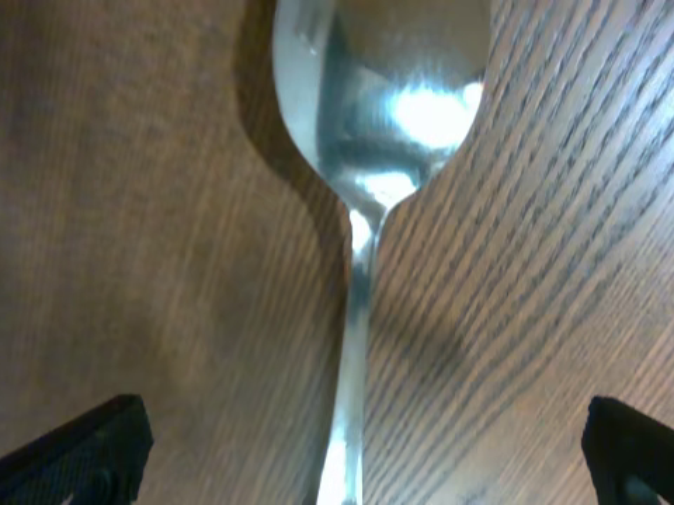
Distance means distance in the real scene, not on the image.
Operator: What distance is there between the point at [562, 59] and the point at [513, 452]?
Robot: 10.7 cm
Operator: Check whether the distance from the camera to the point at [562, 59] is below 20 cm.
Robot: Yes
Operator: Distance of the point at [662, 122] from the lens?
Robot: 9.8 cm
